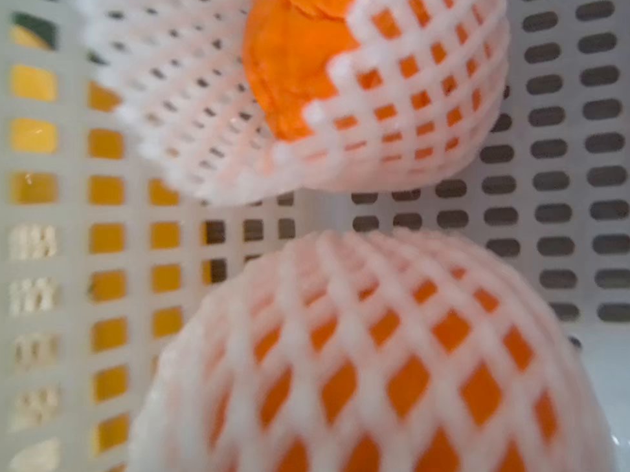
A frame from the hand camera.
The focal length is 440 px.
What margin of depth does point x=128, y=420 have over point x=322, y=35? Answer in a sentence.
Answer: Point x=128, y=420 is 23 mm farther back.
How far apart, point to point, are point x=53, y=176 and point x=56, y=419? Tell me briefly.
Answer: roughly 48 mm
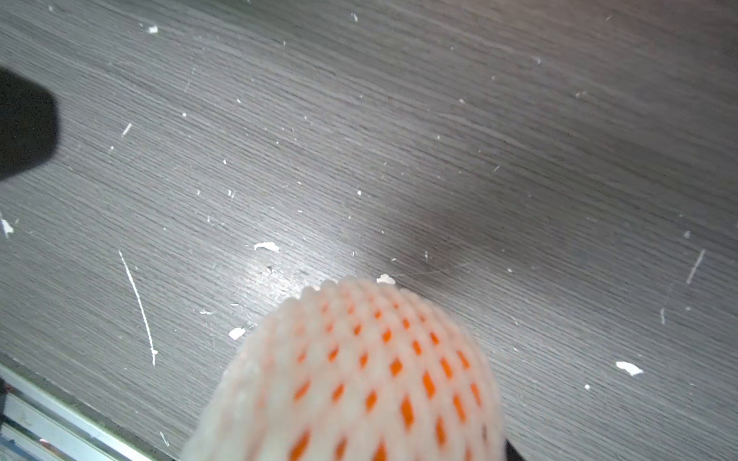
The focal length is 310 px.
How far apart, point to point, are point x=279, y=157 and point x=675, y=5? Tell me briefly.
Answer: roughly 195 mm
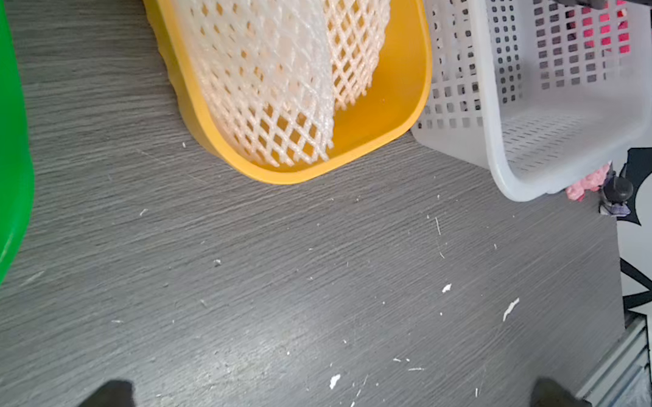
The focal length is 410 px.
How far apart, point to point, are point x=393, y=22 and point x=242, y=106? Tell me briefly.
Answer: roughly 129 mm
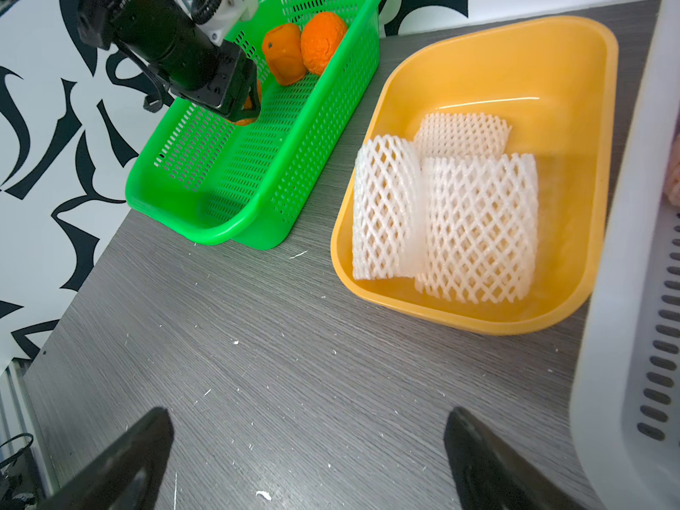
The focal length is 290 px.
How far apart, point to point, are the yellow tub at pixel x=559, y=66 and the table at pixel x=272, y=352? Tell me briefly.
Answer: roughly 352 mm
